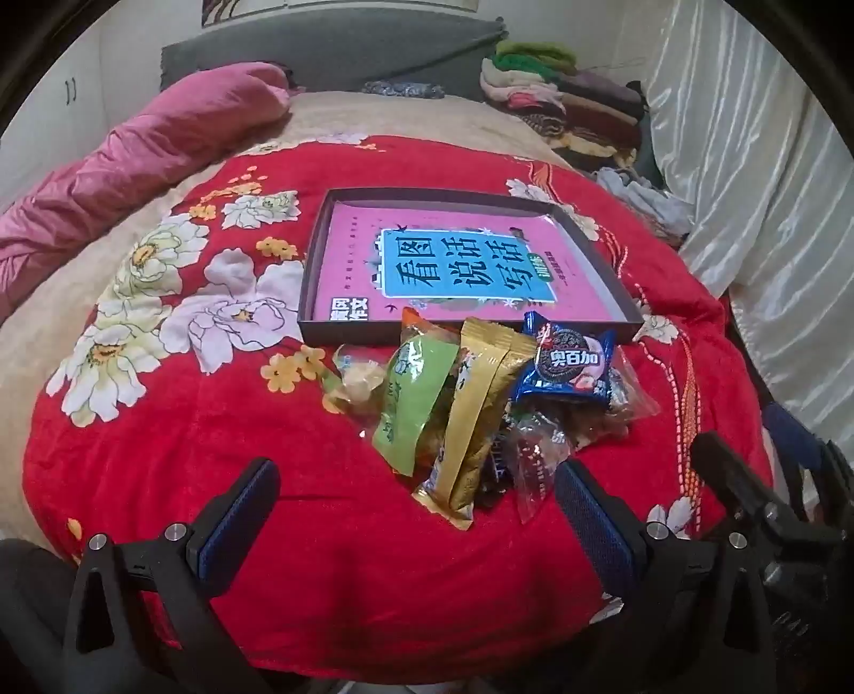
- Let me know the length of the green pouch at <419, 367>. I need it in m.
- about 0.077 metres
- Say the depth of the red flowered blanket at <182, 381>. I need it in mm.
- about 204 millimetres
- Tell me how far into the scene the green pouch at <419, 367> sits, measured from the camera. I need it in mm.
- about 184 millimetres
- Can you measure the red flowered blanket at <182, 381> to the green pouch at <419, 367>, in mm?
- about 183 millimetres
